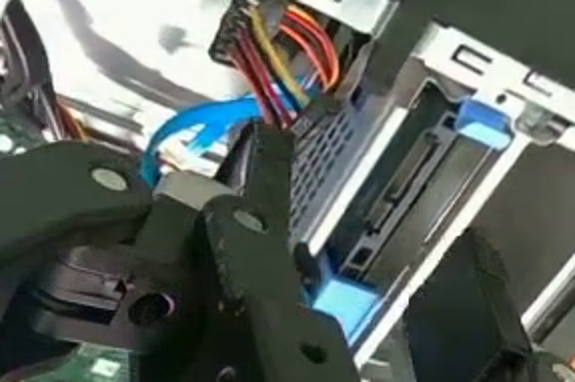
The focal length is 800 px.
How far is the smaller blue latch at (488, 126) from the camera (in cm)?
25.3
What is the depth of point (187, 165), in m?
0.339
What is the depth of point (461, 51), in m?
0.216
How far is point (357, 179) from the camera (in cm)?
26.0
